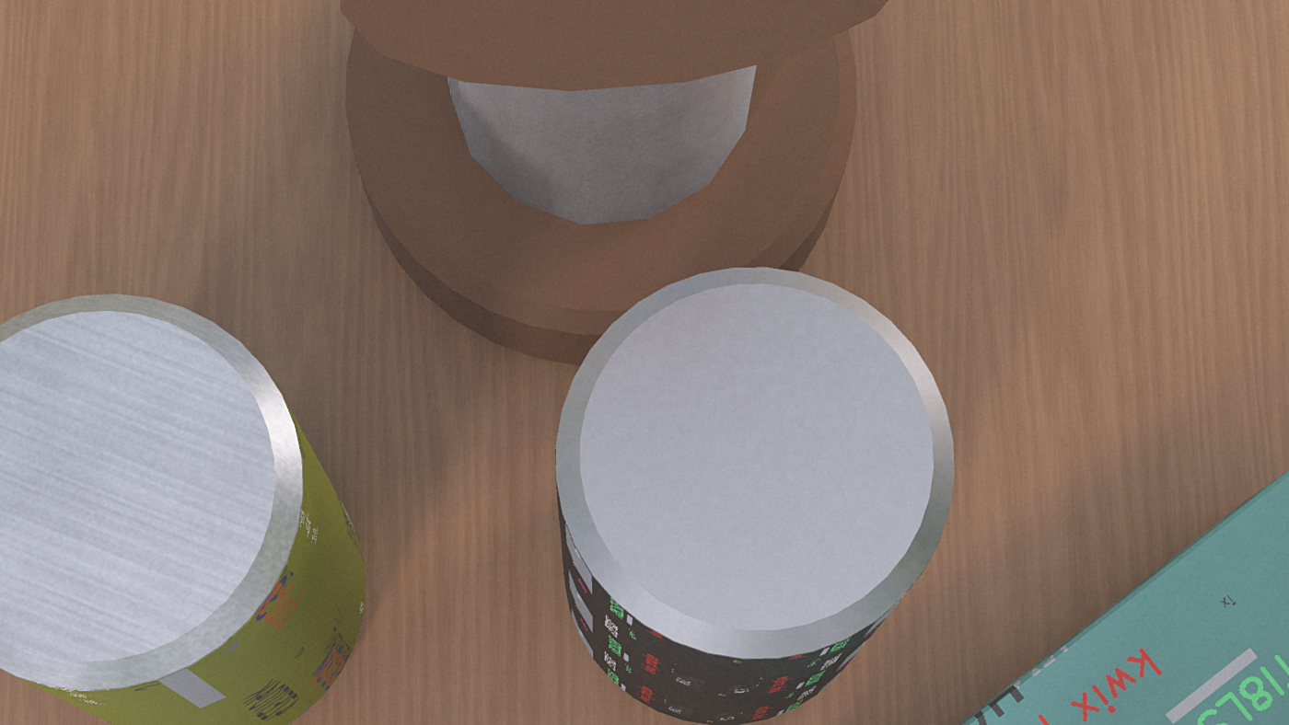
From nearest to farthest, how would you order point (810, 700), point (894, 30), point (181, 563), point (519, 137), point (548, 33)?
point (548, 33)
point (181, 563)
point (519, 137)
point (810, 700)
point (894, 30)

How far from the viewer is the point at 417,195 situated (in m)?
0.504

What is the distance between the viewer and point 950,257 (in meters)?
0.540

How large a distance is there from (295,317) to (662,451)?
154mm

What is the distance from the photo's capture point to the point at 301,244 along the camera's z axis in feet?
1.764

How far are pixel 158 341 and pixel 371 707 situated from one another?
13.3 cm

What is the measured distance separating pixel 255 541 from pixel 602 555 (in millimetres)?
56

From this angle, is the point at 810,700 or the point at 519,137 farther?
the point at 810,700

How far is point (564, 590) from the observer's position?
0.521m

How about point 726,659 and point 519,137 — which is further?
point 519,137

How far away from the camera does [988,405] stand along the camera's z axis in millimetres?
532

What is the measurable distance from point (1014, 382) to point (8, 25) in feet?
0.772

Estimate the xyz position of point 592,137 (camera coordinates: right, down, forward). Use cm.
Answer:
(-0.9, -4.1, 45.1)

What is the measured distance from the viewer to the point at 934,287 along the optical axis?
0.538 m

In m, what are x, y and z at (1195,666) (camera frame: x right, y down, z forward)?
(0.105, 0.058, 0.473)

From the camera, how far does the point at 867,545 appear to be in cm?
40.0

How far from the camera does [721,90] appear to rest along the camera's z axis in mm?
451
